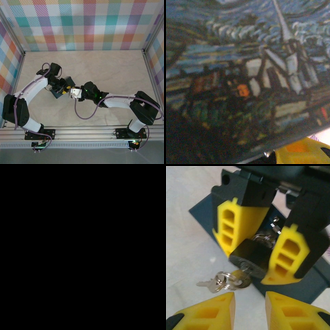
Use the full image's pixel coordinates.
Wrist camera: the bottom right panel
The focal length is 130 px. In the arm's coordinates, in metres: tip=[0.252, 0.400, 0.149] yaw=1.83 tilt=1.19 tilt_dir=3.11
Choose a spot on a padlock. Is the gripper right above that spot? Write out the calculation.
Padlock: pixel (249, 255)
Where the gripper would land: (193, 322)
Offset right in the picture ≈ -0.006 m, after correcting for the viewing angle (in raw pixels, the point is right of the landing spot)
Offset up in the picture ≈ 0.029 m
Picture right, in the arm's axes = (cos(yaw), sin(yaw)) = (cos(1.83), sin(1.83)) = (-0.256, 0.967)
Picture up, in the arm's axes = (-sin(yaw), cos(yaw)) = (-0.967, -0.256)
Move = offset right × picture right + offset up × picture up = -0.006 × (-0.256, 0.967) + 0.029 × (-0.967, -0.256) = (-0.027, -0.013) m
Target = tip + move = (0.252, 0.400) + (-0.027, -0.013) = (0.225, 0.387) m
Length of the move = √((-0.027)² + (-0.013)²) = 0.030 m
Lined up (within 0.02 m)? 0.030 ≥ 0.02, so no
